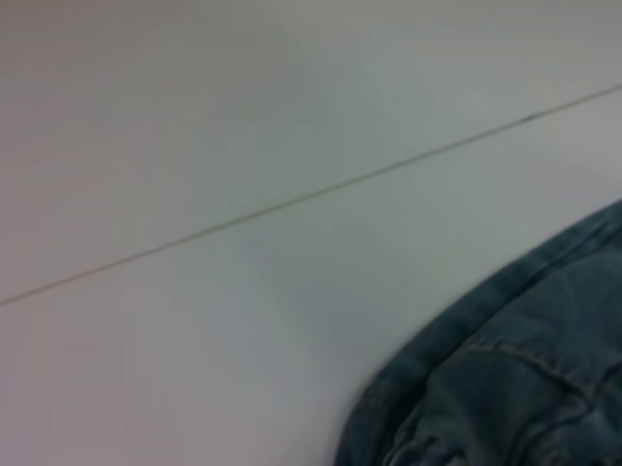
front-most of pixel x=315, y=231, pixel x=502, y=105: Pixel x=315, y=231.
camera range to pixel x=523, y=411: 247 mm.
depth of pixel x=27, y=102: 475 mm.
